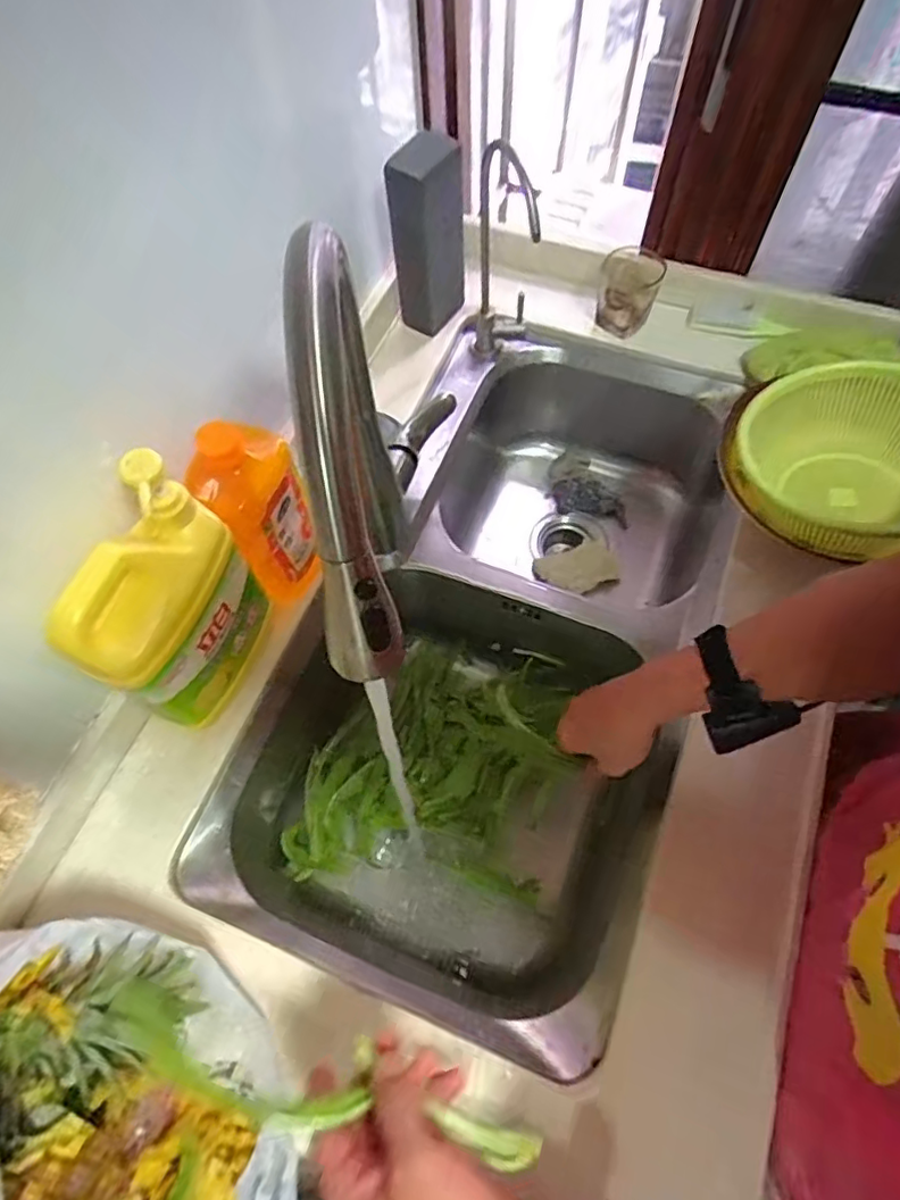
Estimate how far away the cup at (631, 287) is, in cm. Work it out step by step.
Edge pixels: (643, 248), (608, 334)
Real size: about 11.1 cm
Size in pixels = sqrt((643 - 608)^2 + (334 - 248)^2) = 93 px
Focal length: about 640 px
Depth = focal length * real size / size in pixels = 640 * 11.1 / 93 = 76.4 cm
